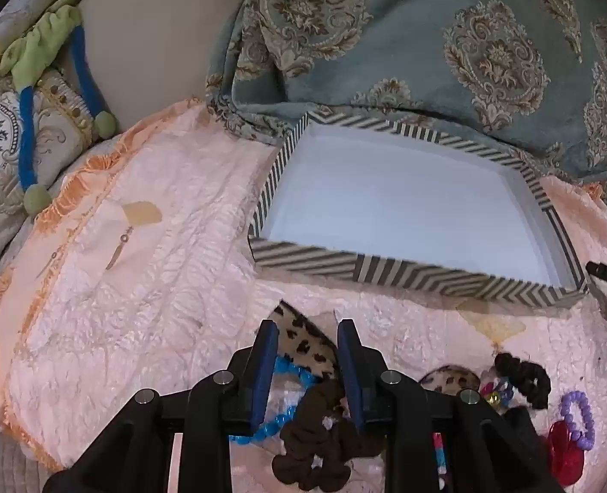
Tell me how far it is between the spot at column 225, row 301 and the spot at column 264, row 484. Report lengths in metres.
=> Close to 0.126 metres.
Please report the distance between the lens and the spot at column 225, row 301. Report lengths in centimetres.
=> Roughly 17.8 centimetres from the viewpoint.
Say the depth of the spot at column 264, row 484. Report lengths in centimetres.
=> The spot at column 264, row 484 sits about 10.4 centimetres away.
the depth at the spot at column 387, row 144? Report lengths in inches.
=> The spot at column 387, row 144 sits about 12.4 inches away.
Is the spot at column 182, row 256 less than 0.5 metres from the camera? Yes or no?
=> Yes.
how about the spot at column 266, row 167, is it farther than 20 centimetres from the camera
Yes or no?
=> Yes.
